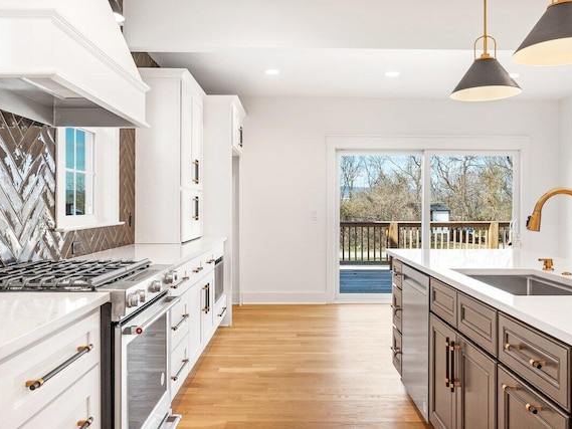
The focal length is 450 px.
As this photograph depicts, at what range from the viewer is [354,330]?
435 cm

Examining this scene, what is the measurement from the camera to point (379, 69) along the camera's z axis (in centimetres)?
438

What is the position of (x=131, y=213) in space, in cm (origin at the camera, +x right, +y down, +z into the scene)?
(-126, -1, 369)

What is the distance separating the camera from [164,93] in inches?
146

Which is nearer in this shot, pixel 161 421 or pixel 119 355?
pixel 119 355

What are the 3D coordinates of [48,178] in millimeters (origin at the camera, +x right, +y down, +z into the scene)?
(-1318, -201, 2524)

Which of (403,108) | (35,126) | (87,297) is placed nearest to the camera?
(87,297)

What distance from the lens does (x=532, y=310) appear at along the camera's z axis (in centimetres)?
132

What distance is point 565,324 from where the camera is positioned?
3.83 feet

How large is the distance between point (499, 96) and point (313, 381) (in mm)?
2182

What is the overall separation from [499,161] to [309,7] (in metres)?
3.62

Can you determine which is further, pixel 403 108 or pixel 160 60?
pixel 403 108

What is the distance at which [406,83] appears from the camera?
484cm

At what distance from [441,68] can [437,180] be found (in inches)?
67.9

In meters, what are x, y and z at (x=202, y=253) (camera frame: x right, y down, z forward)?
(-0.62, 0.29, 3.34)

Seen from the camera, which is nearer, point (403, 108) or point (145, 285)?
point (145, 285)

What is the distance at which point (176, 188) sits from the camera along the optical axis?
3.75 m

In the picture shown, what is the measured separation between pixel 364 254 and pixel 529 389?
14.9ft

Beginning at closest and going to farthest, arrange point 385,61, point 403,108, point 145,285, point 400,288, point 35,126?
point 145,285
point 35,126
point 400,288
point 385,61
point 403,108

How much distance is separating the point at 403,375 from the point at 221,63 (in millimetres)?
3165

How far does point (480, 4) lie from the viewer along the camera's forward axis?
322 centimetres

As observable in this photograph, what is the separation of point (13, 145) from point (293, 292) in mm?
3853

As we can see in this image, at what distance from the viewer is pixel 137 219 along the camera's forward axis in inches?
148
